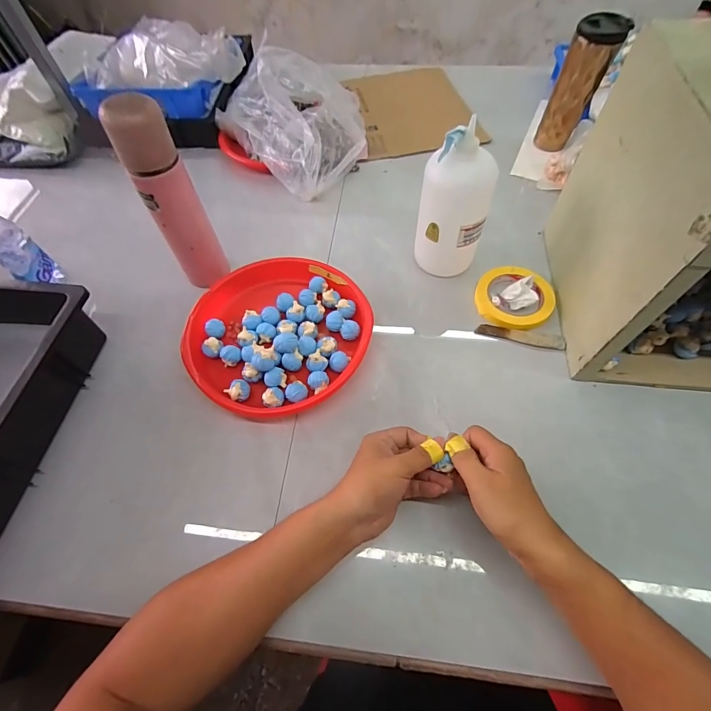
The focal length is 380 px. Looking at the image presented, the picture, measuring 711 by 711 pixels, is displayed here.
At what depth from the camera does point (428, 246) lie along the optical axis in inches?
21.31

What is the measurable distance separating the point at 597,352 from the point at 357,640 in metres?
0.403

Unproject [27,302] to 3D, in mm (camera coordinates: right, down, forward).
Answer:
(-544, -88, 625)

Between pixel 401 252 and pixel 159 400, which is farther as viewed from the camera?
pixel 401 252

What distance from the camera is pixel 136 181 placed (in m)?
0.441

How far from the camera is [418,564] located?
0.397 meters

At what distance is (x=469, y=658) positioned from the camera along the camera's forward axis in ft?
1.172

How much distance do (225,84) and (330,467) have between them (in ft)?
2.627

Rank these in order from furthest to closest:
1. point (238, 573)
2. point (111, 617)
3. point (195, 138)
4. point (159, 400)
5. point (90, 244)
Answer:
point (195, 138)
point (90, 244)
point (159, 400)
point (111, 617)
point (238, 573)

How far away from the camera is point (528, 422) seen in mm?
471

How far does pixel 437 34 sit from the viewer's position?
170.6cm

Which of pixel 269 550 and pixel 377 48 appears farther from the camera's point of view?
pixel 377 48

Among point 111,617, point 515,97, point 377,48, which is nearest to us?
point 111,617

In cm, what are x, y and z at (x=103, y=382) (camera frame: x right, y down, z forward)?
(-34.7, 3.8, 51.8)

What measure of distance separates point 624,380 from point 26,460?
2.390ft

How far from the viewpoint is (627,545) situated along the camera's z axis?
399 mm

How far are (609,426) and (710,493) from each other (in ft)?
0.367

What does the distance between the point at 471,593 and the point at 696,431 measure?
1.092 feet

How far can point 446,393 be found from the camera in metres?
0.492

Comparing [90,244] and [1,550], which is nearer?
[1,550]

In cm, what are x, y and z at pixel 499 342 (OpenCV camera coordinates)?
(19.8, -1.8, 51.7)

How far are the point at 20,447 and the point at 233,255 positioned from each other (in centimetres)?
37.8

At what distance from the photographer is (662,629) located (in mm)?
294
